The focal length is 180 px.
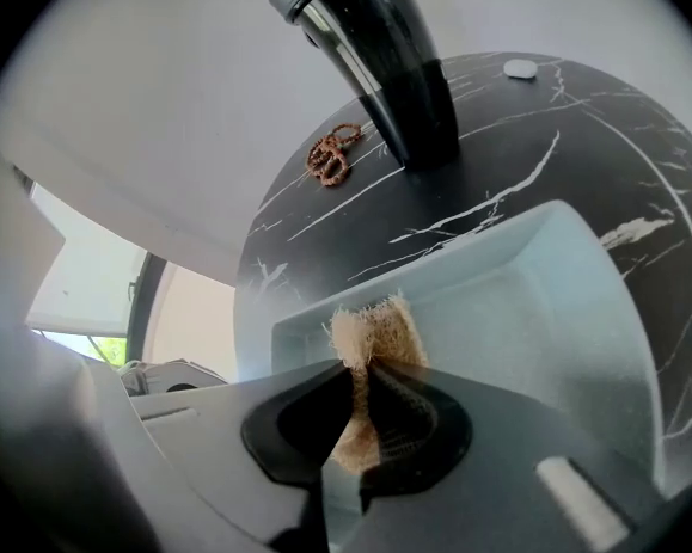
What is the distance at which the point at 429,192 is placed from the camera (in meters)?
0.139

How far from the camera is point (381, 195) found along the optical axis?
0.561ft

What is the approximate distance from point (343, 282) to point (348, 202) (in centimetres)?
9.9

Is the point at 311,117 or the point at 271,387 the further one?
the point at 311,117

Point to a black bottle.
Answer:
(383, 65)

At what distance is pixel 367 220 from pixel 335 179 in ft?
0.323

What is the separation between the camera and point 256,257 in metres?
0.294

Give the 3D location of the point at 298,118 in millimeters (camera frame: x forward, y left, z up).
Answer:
(532, 188, 581)

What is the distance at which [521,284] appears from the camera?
76 millimetres

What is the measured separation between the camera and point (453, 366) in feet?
0.284

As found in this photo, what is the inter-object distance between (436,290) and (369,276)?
56 mm

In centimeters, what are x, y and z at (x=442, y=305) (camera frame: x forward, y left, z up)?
(10.2, -6.0, -1.8)

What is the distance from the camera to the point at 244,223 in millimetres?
584

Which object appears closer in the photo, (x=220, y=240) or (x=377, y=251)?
(x=377, y=251)

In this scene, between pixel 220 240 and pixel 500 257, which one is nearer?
pixel 500 257

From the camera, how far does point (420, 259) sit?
0.409 feet

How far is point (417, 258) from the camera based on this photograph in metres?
0.126

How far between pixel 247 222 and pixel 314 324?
23.49 inches
